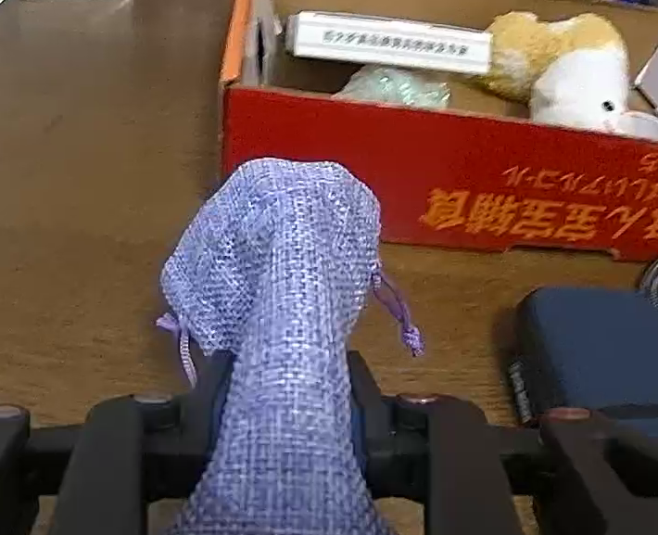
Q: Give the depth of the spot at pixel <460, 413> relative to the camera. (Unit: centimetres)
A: 10.2 centimetres
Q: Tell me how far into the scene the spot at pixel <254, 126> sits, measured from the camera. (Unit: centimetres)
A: 26.2 centimetres
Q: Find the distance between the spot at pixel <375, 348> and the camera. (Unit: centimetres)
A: 25.9 centimetres
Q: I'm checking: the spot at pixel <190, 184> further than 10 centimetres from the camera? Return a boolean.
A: true
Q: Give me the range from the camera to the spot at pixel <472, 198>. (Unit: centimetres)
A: 28.9 centimetres
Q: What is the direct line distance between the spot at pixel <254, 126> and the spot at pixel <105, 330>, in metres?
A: 0.096 metres
